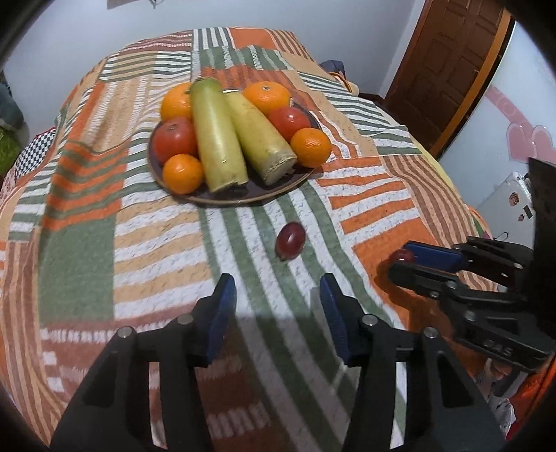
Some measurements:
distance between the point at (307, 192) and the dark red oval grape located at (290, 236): 2.1 inches
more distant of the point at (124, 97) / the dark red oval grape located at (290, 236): the point at (124, 97)
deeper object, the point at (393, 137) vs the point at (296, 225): the point at (393, 137)
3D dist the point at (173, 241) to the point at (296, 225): 3.7 inches
